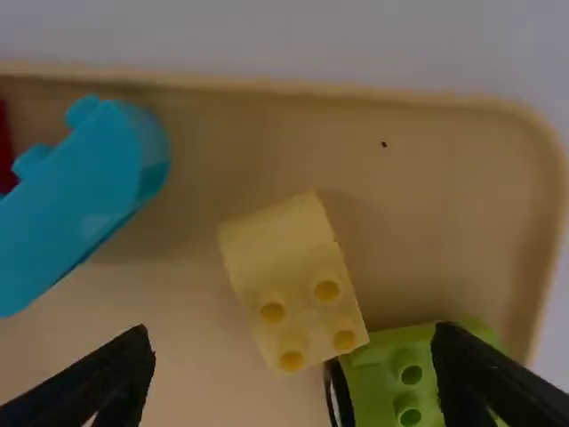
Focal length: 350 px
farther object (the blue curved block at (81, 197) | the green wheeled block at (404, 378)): the green wheeled block
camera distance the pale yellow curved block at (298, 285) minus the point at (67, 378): 37mm
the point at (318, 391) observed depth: 133mm
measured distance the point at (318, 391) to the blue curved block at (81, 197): 108mm
